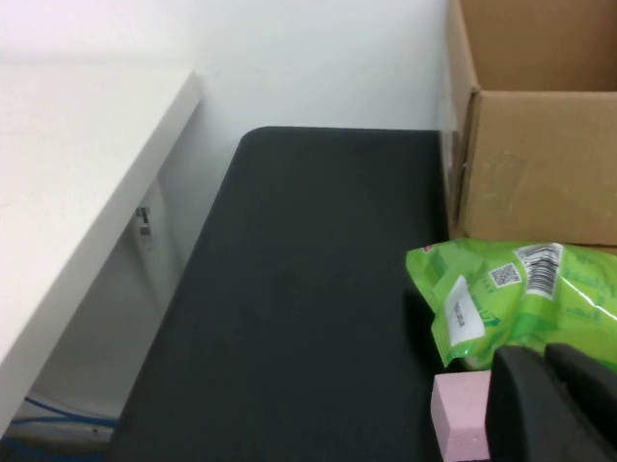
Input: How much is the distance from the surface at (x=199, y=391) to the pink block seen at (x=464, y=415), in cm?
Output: 15.1 cm
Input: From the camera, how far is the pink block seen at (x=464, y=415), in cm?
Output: 28.5 cm
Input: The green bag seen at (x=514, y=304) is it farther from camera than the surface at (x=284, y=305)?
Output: no
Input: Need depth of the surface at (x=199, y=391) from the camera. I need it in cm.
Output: 34.4 cm
